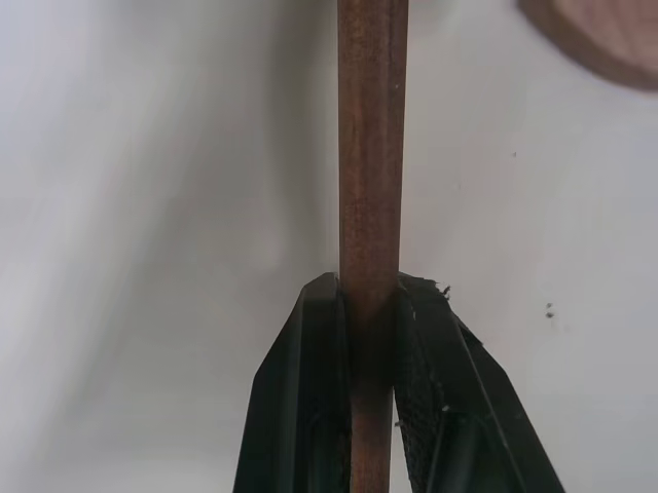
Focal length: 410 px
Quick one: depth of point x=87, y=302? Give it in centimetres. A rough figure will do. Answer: 12 cm
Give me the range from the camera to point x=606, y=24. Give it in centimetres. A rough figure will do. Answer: 11 cm
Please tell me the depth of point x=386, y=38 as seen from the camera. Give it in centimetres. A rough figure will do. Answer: 7 cm
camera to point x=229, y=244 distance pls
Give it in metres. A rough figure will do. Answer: 0.12 m
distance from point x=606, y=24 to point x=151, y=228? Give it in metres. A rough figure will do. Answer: 0.14 m
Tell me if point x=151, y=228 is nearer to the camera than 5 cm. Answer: nope
